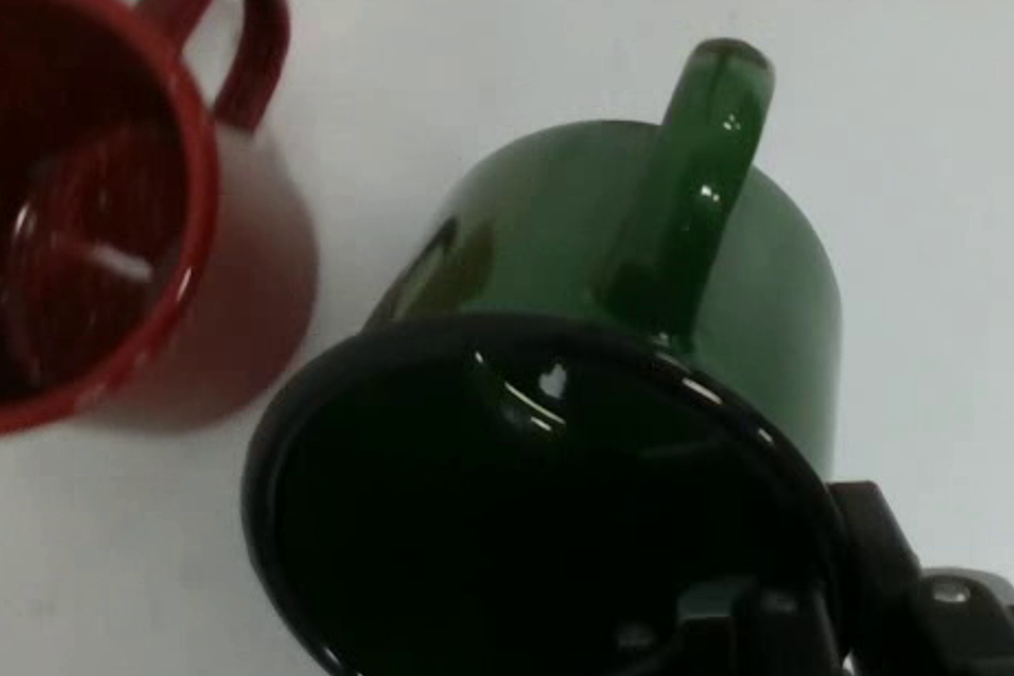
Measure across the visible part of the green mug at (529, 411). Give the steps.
Real size ≈ 10.1 cm
Edges: (248, 534), (832, 280)
Apparent size = √((832 − 248)² + (534 − 280)²) = 637 px
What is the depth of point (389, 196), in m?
0.34
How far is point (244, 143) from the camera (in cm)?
30.3
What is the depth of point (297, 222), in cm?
32.7
